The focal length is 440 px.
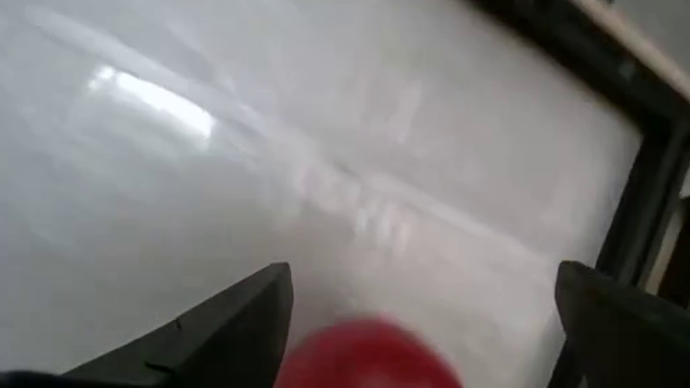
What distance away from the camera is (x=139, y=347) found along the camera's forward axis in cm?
6.8

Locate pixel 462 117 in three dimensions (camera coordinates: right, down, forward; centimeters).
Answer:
(6.0, -3.9, 22.3)

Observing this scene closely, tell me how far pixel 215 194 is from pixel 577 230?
19.9 cm

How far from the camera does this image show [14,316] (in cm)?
17.0

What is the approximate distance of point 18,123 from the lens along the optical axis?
0.169 metres

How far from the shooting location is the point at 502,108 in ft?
0.755

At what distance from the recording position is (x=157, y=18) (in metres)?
0.182

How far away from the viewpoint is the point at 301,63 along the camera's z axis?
0.649 feet

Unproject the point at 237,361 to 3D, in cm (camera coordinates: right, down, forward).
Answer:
(-1.8, 2.9, 7.7)

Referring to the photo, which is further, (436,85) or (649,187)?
(649,187)

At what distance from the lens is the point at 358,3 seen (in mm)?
205

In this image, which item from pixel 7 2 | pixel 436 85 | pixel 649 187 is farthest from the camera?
pixel 649 187

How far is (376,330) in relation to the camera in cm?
19.7

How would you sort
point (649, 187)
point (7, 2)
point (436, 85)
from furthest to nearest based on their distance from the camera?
point (649, 187)
point (436, 85)
point (7, 2)

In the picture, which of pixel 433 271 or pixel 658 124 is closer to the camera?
pixel 433 271

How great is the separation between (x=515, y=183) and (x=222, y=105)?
15.2 cm

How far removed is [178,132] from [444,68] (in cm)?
12.7

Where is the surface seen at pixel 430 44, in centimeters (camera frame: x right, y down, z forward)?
(4.3, -7.3, 21.7)

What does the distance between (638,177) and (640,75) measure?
2.42 inches

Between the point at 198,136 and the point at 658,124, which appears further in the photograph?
the point at 658,124

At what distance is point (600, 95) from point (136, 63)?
0.792 ft

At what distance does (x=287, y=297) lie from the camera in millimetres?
102

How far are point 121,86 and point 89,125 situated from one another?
0.019 metres
